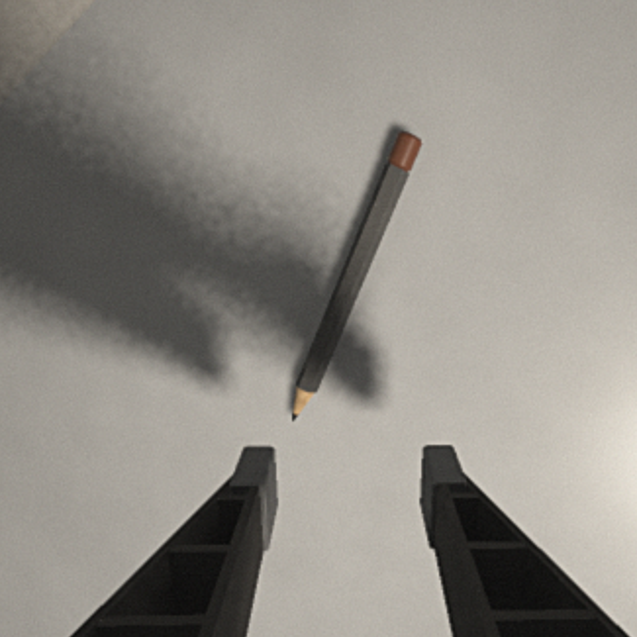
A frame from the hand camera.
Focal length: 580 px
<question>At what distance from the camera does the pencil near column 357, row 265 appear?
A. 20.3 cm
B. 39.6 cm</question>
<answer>A</answer>
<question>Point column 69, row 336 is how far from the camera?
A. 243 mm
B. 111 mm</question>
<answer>A</answer>
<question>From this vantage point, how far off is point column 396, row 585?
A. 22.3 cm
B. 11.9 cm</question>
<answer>A</answer>
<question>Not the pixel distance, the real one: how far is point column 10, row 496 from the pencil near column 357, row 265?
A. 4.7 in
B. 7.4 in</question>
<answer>B</answer>
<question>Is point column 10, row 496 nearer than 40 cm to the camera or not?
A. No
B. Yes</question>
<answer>B</answer>
